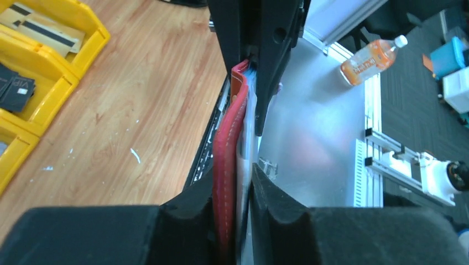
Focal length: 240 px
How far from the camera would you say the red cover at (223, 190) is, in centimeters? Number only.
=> 9.4
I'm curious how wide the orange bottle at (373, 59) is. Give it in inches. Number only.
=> 3.7
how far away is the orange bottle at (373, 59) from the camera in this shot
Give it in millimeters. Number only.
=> 742
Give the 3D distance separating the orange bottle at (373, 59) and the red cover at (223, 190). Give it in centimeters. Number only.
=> 81.9
